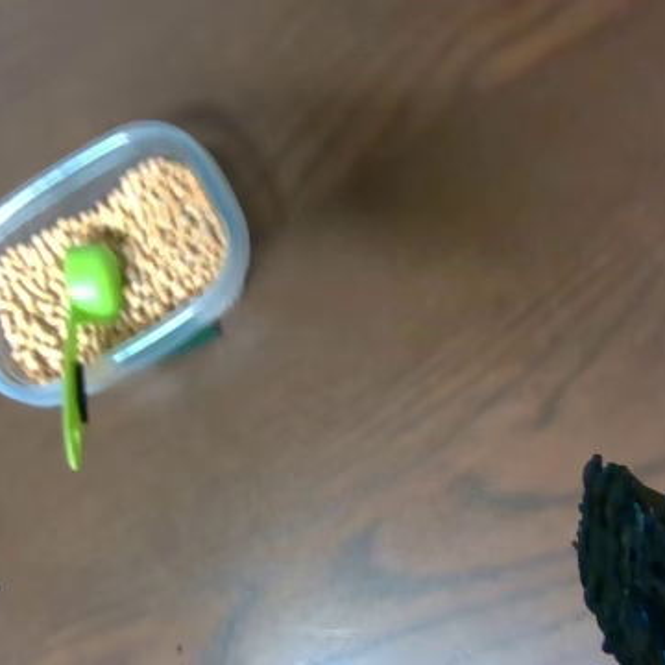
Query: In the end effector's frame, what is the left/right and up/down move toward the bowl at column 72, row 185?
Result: left 106mm / up 5mm
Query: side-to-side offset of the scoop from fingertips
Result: left 92mm
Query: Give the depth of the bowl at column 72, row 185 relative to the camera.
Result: 336mm
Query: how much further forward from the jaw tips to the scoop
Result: 234mm
